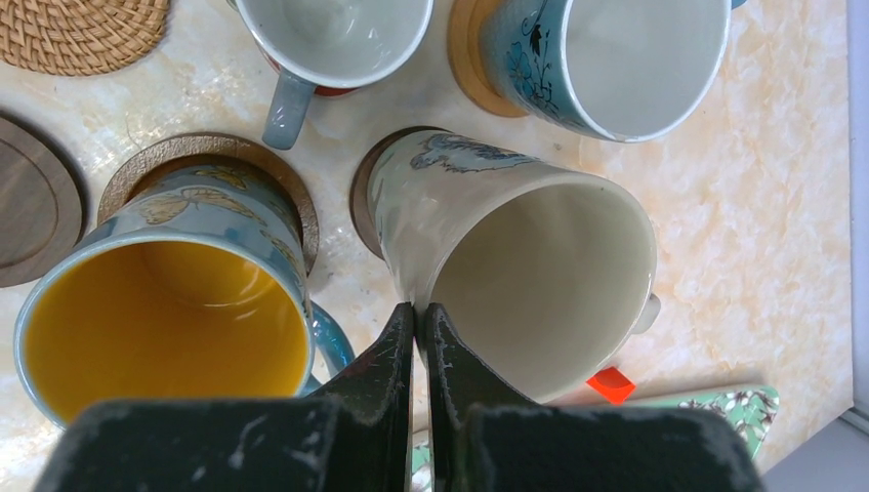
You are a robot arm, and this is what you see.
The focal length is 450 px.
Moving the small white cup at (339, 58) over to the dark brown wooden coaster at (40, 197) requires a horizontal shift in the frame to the left.
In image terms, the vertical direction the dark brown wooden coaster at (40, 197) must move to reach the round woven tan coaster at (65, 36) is up.
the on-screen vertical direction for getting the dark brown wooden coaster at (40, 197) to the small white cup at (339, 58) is up
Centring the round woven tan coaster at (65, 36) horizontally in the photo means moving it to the right.
